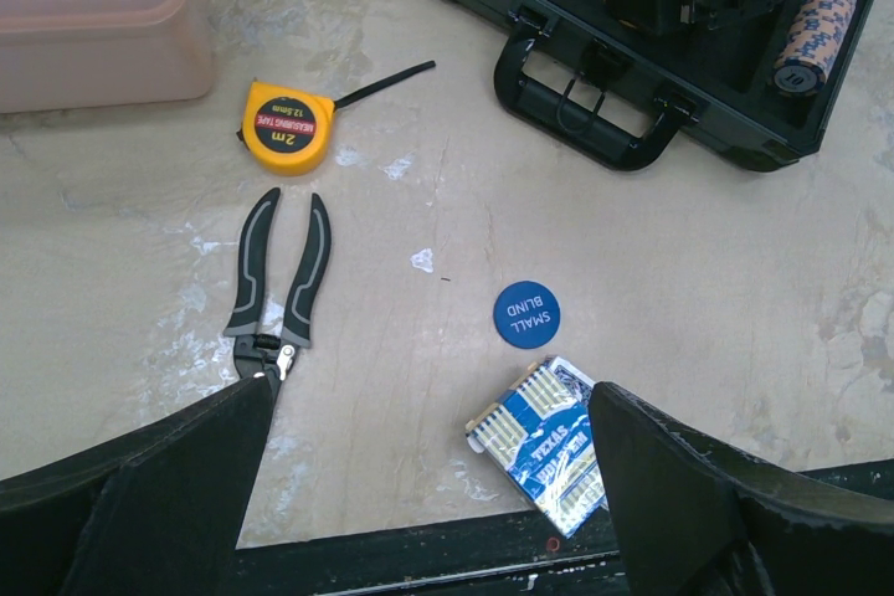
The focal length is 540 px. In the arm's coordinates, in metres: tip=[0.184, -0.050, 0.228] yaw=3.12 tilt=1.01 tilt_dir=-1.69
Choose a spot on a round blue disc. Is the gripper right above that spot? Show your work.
Round blue disc: at (528, 304)
Where the gripper would land: (394, 388)
Gap right in the picture ≈ 0.095 m
Gap up in the picture ≈ 0.060 m
Picture right, in the arm's axes = (cos(yaw), sin(yaw)) = (cos(3.12), sin(3.12)) = (-1.000, 0.022)
Picture up, in the arm's axes = (-sin(yaw), cos(yaw)) = (-0.022, -1.000)
Move = gap right × picture right + gap up × picture up = 0.095 × (-1.000, 0.022) + 0.060 × (-0.022, -1.000) = (-0.096, -0.058) m
New position = tip + move = (0.184, -0.050) + (-0.096, -0.058) = (0.088, -0.108) m
Distance to move = √((-0.096)² + (-0.058)²) = 0.112 m
Lined up (within 0.02 m)? 0.112 ≥ 0.02, so no
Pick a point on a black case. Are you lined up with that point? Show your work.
Black case: at (692, 75)
Where the gripper would land: (394, 388)
Gap right in the picture ≈ 0.200 m
Gap up in the picture ≈ 0.218 m
Picture right, in the arm's axes = (cos(yaw), sin(yaw)) = (cos(3.12), sin(3.12)) = (-1.000, 0.022)
Picture up, in the arm's axes = (-sin(yaw), cos(yaw)) = (-0.022, -1.000)
Move = gap right × picture right + gap up × picture up = 0.200 × (-1.000, 0.022) + 0.218 × (-0.022, -1.000) = (-0.205, -0.214) m
New position = tip + move = (0.184, -0.050) + (-0.205, -0.214) = (-0.021, -0.264) m
Distance to move = √((-0.205)² + (-0.214)²) = 0.296 m
Lined up (within 0.02 m)? 0.296 ≥ 0.02, so no
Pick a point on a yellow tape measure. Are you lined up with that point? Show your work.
Yellow tape measure: at (286, 123)
Where the gripper would land: (394, 388)
Gap right in the picture ≈ -0.078 m
Gap up in the picture ≈ 0.174 m
Picture right, in the arm's axes = (cos(yaw), sin(yaw)) = (cos(3.12), sin(3.12)) = (-1.000, 0.022)
Picture up, in the arm's axes = (-sin(yaw), cos(yaw)) = (-0.022, -1.000)
Move = gap right × picture right + gap up × picture up = -0.078 × (-1.000, 0.022) + 0.174 × (-0.022, -1.000) = (0.074, -0.176) m
New position = tip + move = (0.184, -0.050) + (0.074, -0.176) = (0.258, -0.226) m
Distance to move = √(0.074² + (-0.176)²) = 0.191 m
Lined up (within 0.02 m)? 0.191 ≥ 0.02, so no
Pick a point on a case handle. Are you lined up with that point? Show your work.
Case handle: at (543, 106)
Where the gripper would land: (394, 388)
Gap right in the picture ≈ 0.103 m
Gap up in the picture ≈ 0.204 m
Picture right, in the arm's axes = (cos(yaw), sin(yaw)) = (cos(3.12), sin(3.12)) = (-1.000, 0.022)
Picture up, in the arm's axes = (-sin(yaw), cos(yaw)) = (-0.022, -1.000)
Move = gap right × picture right + gap up × picture up = 0.103 × (-1.000, 0.022) + 0.204 × (-0.022, -1.000) = (-0.107, -0.202) m
New position = tip + move = (0.184, -0.050) + (-0.107, -0.202) = (0.077, -0.252) m
Distance to move = √((-0.107)² + (-0.202)²) = 0.229 m
Lined up (within 0.02 m)? 0.229 ≥ 0.02, so no
